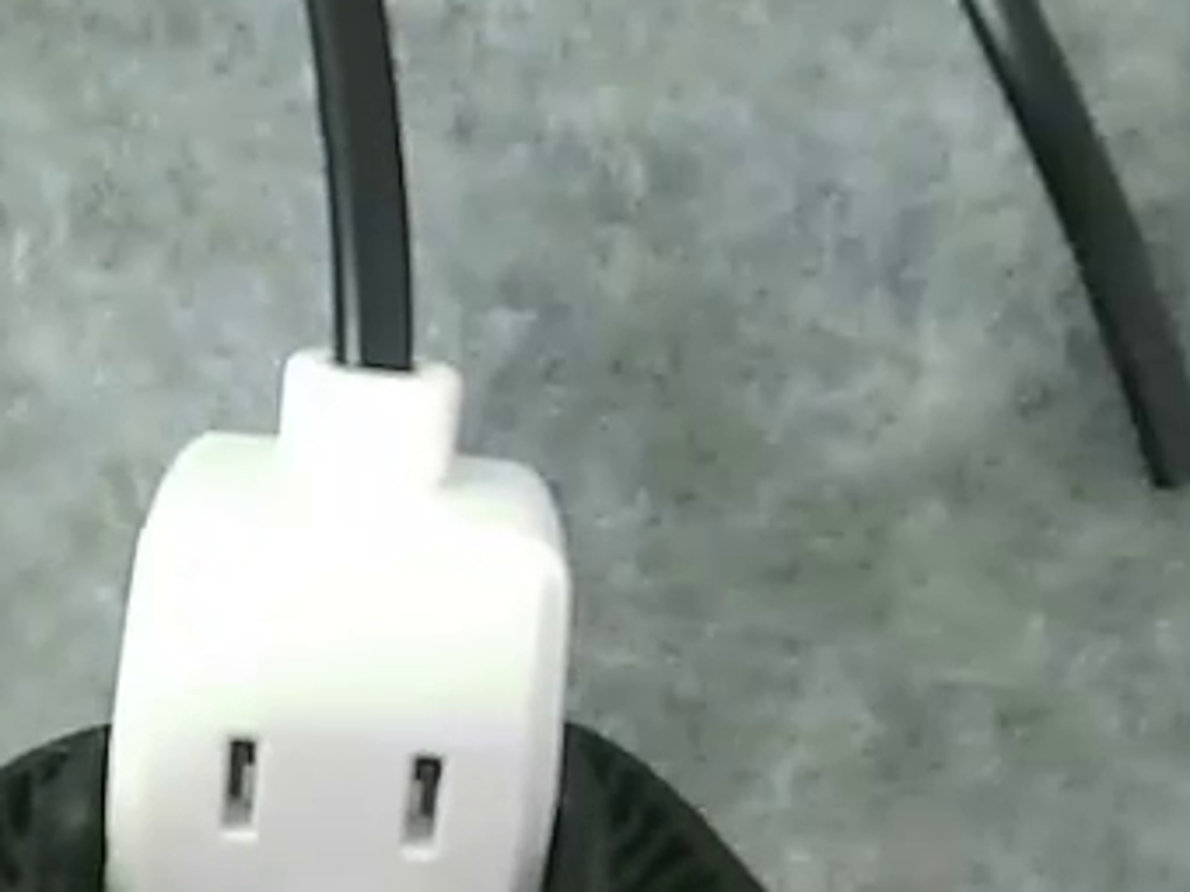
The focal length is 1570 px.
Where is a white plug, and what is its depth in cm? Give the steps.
Location: (351, 589)
Endpoints: (114, 734), (553, 774)
Apparent size = √((553 - 114)² + (774 - 734)²) = 441 px
Actual size ≈ 3.2 cm
Distance from the camera = focal length × actual size / apparent size = 1570 × 3.2 / 441 = 11.4 cm
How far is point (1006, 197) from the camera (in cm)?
14.3
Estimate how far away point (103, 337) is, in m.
0.150
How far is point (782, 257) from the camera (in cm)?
14.5
